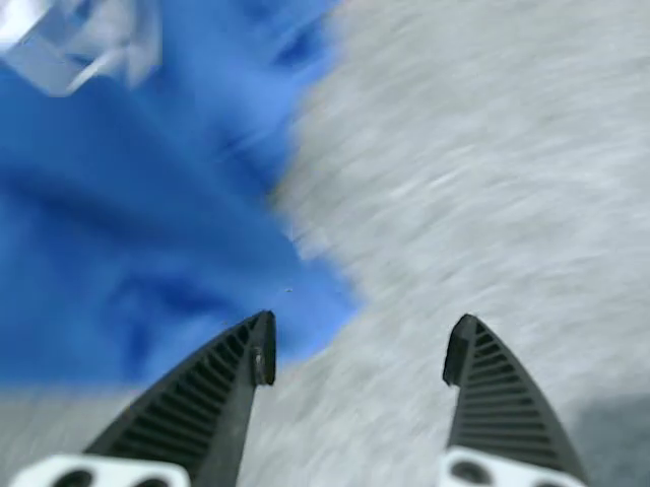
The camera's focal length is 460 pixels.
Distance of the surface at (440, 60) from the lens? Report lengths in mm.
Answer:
Roughly 219 mm from the viewpoint.
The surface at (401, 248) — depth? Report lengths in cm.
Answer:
21.5 cm or so.
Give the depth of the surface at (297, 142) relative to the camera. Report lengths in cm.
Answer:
Maybe 21.6 cm.
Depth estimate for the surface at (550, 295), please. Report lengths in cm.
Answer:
Around 21.7 cm.
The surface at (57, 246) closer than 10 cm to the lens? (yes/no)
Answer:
no
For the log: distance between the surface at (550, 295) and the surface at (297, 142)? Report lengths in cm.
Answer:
Best guess: 13.9 cm.
